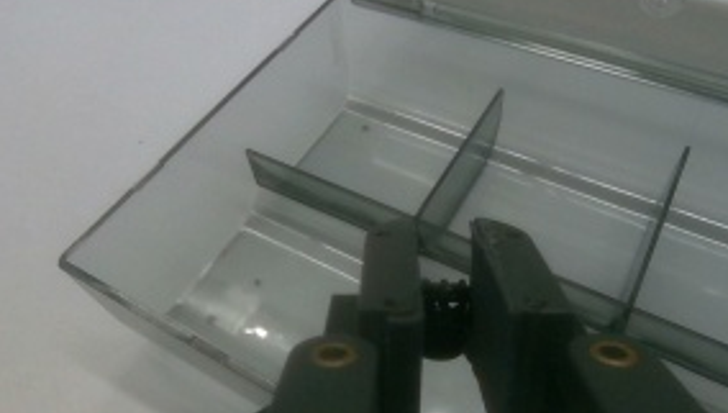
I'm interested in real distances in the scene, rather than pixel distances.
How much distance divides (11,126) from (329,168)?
13.9 cm

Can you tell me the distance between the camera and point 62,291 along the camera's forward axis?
18.3cm

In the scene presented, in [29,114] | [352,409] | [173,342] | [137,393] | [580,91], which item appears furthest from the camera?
[29,114]

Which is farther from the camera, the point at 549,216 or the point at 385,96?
the point at 385,96

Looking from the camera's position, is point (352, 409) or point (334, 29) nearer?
point (352, 409)

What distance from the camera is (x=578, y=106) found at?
185mm

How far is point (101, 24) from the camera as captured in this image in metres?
0.275

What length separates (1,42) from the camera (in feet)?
0.906

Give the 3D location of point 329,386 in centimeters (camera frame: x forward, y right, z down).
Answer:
(6.4, -0.4, 2.1)

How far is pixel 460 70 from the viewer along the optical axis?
0.195 meters

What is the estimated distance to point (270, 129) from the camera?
7.18 inches

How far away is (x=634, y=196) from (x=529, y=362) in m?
0.124

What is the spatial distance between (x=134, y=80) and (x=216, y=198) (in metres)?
0.104

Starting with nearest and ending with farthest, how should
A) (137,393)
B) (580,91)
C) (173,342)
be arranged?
(173,342) < (137,393) < (580,91)

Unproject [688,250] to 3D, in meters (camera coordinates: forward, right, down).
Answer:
(0.163, 0.099, 0.013)

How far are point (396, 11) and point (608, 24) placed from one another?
109mm

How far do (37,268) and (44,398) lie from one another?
4.8 centimetres

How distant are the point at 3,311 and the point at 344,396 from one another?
0.537 ft

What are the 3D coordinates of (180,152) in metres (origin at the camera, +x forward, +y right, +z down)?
(0.153, -0.049, -0.014)

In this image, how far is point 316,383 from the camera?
6.5 cm

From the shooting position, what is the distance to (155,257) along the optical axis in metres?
0.158

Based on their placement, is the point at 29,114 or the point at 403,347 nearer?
the point at 403,347

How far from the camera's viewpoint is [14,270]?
191mm
